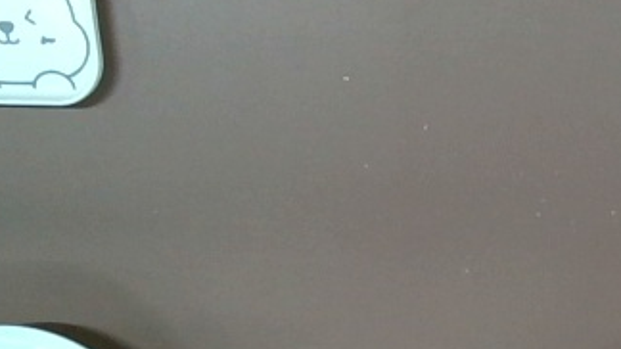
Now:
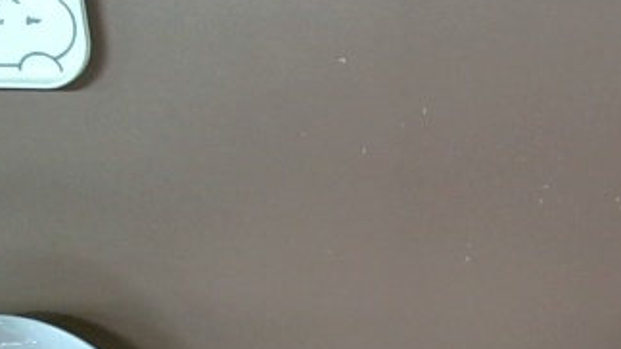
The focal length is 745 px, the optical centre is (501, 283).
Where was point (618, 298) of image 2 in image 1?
[613, 309]
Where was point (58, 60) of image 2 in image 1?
[71, 78]
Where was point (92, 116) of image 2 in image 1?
[103, 132]
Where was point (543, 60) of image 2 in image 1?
[540, 78]
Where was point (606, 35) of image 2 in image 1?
[600, 54]
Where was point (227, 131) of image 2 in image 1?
[233, 146]
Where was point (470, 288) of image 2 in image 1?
[469, 299]
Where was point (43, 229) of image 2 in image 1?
[52, 241]
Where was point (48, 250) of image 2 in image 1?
[58, 262]
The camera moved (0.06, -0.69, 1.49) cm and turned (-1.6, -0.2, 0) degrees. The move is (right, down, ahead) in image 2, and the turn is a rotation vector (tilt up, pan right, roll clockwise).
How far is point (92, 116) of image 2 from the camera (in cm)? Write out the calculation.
In image 1: (103, 132)
Lens distortion: small
Corrected for the turn = (103, 132) rotated by (1.6, 0.2, 0) degrees = (104, 111)
Shift in x = 104 - 92 = 12 px
Pixels from centre = 104 - 501 = -397 px
Depth = (focal length * move right - pixels from centre * move ahead) / shift = (745 * 0.06 - (-397) * 1.49) / 12 = (44.7 - (-591.53)) / 12 = 636.23 / 12 = 53.0 cm
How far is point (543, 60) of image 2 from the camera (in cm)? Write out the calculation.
In image 1: (540, 78)
Lens distortion: small
Corrected for the turn = (540, 78) rotated by (1.6, 0.2, 0) degrees = (543, 55)
Shift in y = 55 - 60 = -5 px, too small to triangulate
Estimated depth: about 50.6 cm
